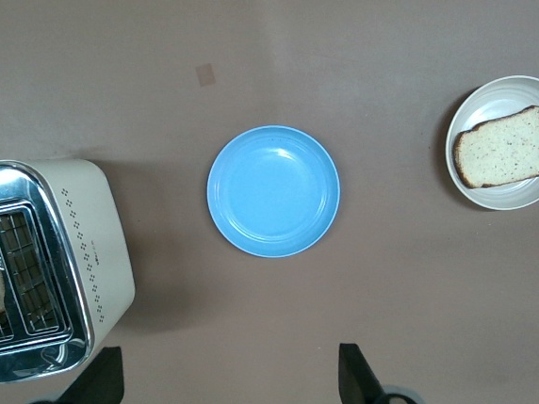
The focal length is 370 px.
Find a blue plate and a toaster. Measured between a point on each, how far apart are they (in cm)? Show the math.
Blue plate: pixel (273, 183), depth ≈ 56.1 cm
Toaster: pixel (47, 218), depth ≈ 38.7 cm
Offset across the image ≈ 25.4 cm
Depth offset = 56.1 − 38.7 = 17.4 cm
Straight-line distance = √(offset across the image² + depth offset²) = √(25.4² + 17.4²) = 30.8 cm
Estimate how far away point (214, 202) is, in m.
0.551
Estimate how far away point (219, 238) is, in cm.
58.0
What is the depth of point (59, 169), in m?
0.439
